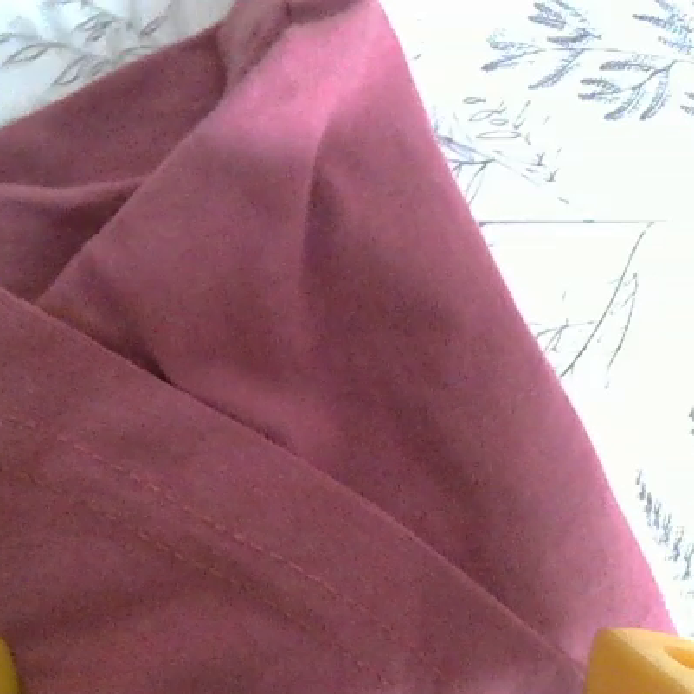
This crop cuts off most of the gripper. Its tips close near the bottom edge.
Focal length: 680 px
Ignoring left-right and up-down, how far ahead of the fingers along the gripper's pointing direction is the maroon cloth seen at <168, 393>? ~0.021 m.
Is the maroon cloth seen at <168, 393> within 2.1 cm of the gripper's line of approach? No.
